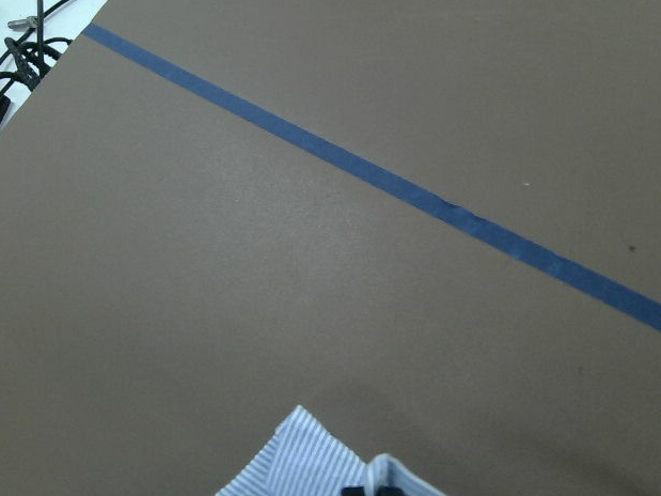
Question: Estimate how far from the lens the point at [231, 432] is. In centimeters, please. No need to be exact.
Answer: about 22cm

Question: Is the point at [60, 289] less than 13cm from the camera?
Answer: no

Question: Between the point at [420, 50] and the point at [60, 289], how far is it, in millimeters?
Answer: about 229mm

